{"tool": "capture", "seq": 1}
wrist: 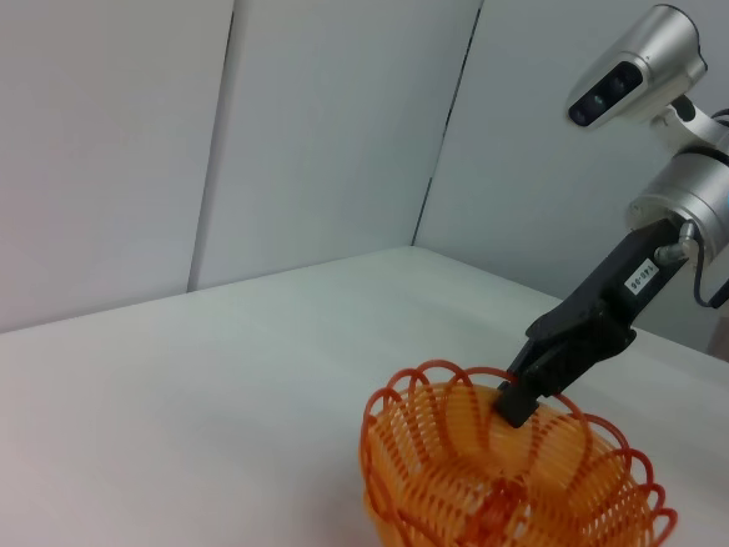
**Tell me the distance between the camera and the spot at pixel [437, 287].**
The image puts the spot at pixel [437, 287] at a depth of 82cm.

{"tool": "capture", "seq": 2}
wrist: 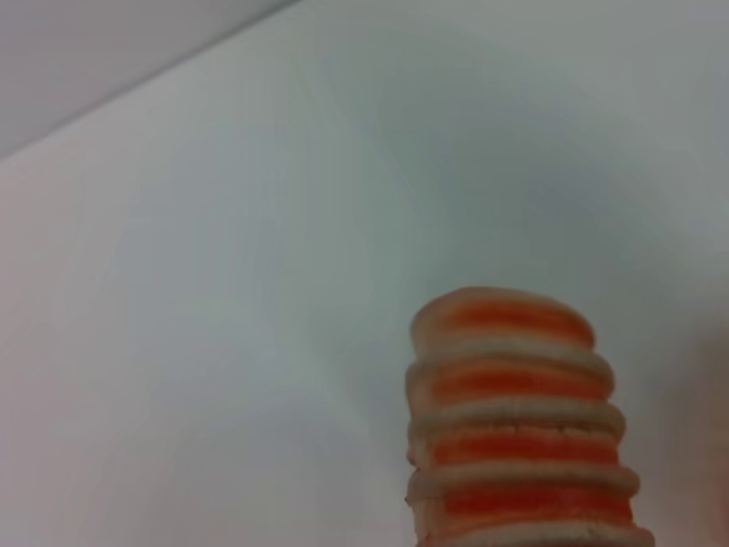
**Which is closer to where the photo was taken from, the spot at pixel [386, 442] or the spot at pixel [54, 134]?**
Looking at the spot at pixel [386, 442] and the spot at pixel [54, 134], the camera sits closer to the spot at pixel [386, 442].

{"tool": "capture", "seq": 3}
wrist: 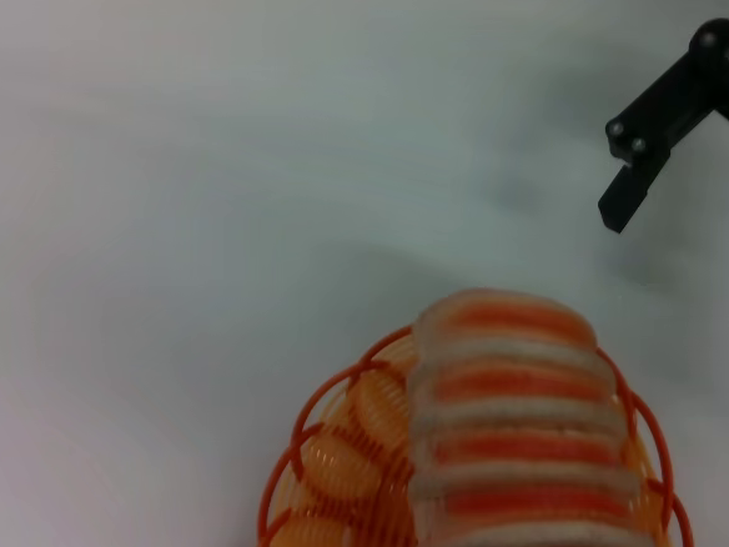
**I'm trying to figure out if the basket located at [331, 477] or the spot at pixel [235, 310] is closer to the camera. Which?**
In the comparison between the basket located at [331, 477] and the spot at pixel [235, 310], the closer to the camera is the basket located at [331, 477].

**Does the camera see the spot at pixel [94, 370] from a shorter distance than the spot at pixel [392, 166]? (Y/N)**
Y

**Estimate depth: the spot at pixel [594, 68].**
The camera is separated from the spot at pixel [594, 68] by 40cm.

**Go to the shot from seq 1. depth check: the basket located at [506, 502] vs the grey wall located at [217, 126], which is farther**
As for the basket located at [506, 502] and the grey wall located at [217, 126], the farther away is the grey wall.

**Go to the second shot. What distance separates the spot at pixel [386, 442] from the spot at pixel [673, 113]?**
A string stretched from the spot at pixel [386, 442] to the spot at pixel [673, 113] would measure 22cm.

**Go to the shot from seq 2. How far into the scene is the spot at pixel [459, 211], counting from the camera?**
Measured from the camera, the spot at pixel [459, 211] is 34cm away.

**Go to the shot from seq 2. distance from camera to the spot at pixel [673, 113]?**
The spot at pixel [673, 113] is at a depth of 37cm.

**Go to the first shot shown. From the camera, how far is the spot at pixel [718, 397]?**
In camera coordinates, the spot at pixel [718, 397] has a depth of 69cm.

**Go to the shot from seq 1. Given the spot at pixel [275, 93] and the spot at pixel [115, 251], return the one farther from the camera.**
Checking the spot at pixel [275, 93] against the spot at pixel [115, 251], the farther from the camera turns out to be the spot at pixel [275, 93].

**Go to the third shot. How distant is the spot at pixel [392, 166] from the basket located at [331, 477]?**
The real-world distance between the basket located at [331, 477] and the spot at pixel [392, 166] is approximately 16cm.

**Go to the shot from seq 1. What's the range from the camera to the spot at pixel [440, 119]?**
The spot at pixel [440, 119] lies at roughly 91cm from the camera.

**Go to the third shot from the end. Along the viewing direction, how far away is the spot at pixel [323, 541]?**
Relative to the camera, the spot at pixel [323, 541] sits at a depth of 36cm.

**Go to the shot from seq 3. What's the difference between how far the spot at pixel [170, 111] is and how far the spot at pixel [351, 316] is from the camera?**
The additional distance from the camera to the spot at pixel [170, 111], beyond the spot at pixel [351, 316], is 5cm.

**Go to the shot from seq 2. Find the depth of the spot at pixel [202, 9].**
The camera is separated from the spot at pixel [202, 9] by 36cm.

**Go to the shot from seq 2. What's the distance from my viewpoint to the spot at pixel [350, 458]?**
The distance between the lens and the spot at pixel [350, 458] is 29cm.

